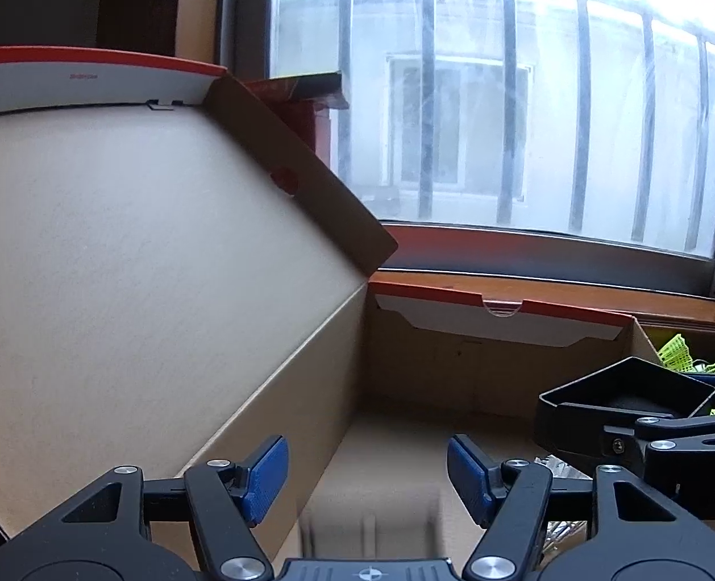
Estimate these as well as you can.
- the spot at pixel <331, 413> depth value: 12.2 in
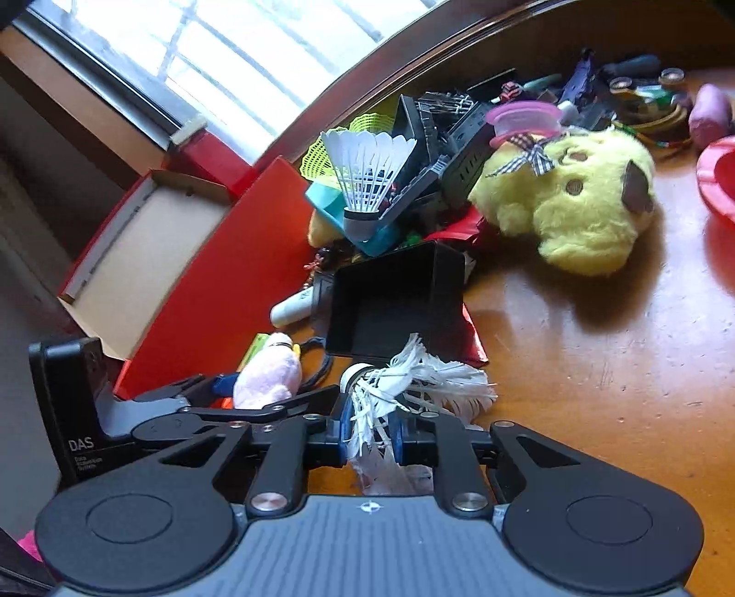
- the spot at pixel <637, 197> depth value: 4.0 in
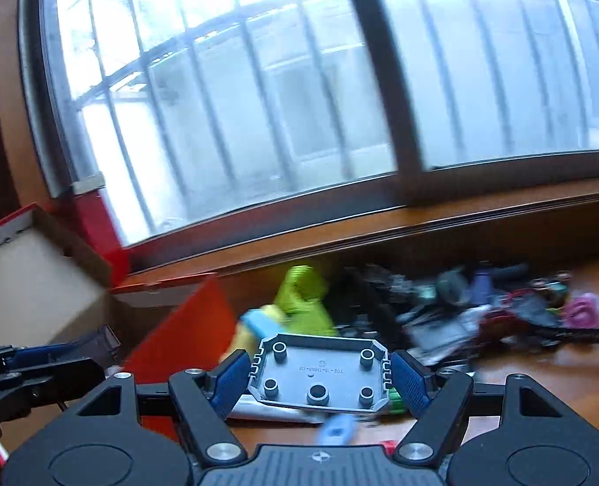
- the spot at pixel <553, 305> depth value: 11.2 in
